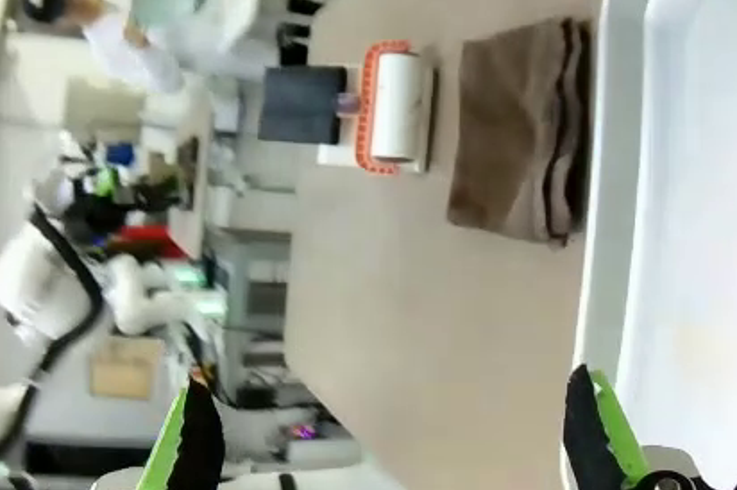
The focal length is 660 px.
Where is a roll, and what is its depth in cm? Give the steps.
Position in the image: (398, 70)
Edge pixels: (393, 162), (400, 54)
Size in the image = sqrt((400 - 393)^2 + (162 - 54)^2) = 108 px
Physical size: about 10.4 cm
Distance from the camera = focal length * physical size / size in the image = 660 * 10.4 / 108 = 63.6 cm
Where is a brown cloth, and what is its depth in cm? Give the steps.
Position in the image: (521, 102)
Edge pixels: (510, 236), (528, 28)
Size in the image = sqrt((528 - 510)^2 + (236 - 28)^2) = 209 px
Physical size: about 16.0 cm
Distance from the camera = focal length * physical size / size in the image = 660 * 16.0 / 209 = 50.5 cm
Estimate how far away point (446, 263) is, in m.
0.600
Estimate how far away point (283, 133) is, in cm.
68.1
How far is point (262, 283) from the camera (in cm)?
254.1
